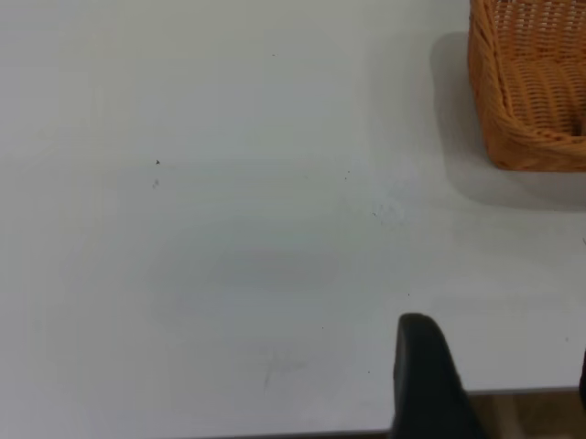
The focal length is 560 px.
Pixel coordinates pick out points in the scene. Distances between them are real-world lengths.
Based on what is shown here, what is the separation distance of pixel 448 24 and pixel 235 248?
339mm

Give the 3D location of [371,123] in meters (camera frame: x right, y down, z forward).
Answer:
(0.068, -0.098, 0.532)

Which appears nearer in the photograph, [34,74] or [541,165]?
[541,165]

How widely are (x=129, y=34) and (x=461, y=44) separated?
1.107ft

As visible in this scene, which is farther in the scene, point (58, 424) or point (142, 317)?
point (142, 317)

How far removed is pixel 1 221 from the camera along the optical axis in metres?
0.465

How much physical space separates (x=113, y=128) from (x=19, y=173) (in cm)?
8.7

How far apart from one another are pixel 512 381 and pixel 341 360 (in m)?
0.130

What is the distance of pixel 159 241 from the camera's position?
18.28 inches

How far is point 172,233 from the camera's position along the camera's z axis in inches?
18.42

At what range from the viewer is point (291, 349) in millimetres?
429

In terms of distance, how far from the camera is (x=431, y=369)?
99 millimetres

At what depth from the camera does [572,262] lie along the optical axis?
1.564 feet

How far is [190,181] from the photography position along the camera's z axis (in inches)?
19.37

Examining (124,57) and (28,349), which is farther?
(124,57)

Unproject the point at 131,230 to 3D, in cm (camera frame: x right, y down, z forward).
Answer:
(-13.9, 0.4, 46.7)

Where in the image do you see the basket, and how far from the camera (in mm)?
[523,109], 530 mm

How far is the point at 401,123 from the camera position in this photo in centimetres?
53.4
